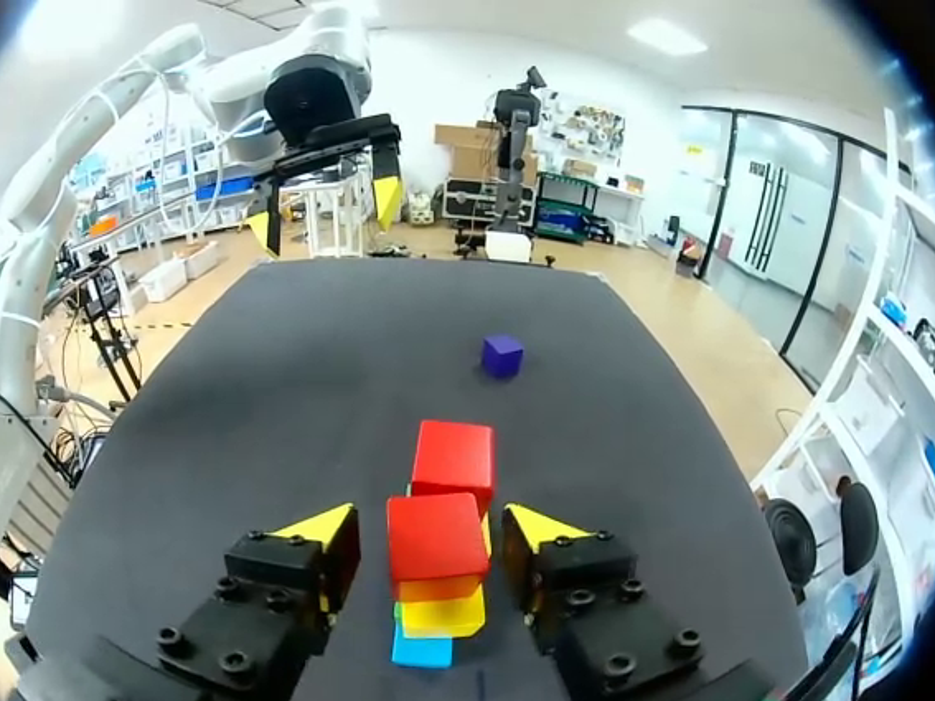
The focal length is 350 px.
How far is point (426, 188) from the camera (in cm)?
358.2
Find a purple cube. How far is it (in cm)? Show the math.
Location: (502, 353)
Opposite edges: (502, 335), (502, 380)
Apparent size = 380 − 335 = 45 px
True size ≈ 4.6 cm
Depth = focal length × true size / apparent size = 350 × 4.6 / 45 = 35.8 cm
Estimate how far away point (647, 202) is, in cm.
363.4
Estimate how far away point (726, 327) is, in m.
2.350
